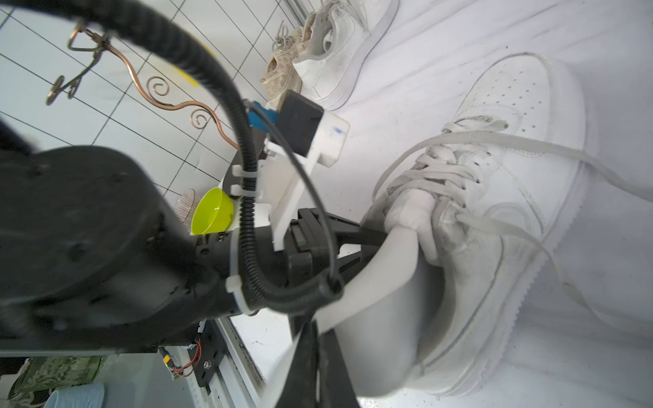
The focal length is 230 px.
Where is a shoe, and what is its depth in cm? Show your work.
Location: (352, 23)
Endpoints: (311, 26), (366, 56)
Size in the image = √((366 − 311)² + (56 − 26)²) = 63 px
True size ≈ 11.8 cm
Distance = focal length × true size / size in the image = 230 × 11.8 / 63 = 43.1 cm
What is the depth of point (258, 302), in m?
0.138
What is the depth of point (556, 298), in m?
0.186
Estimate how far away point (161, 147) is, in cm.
59.0
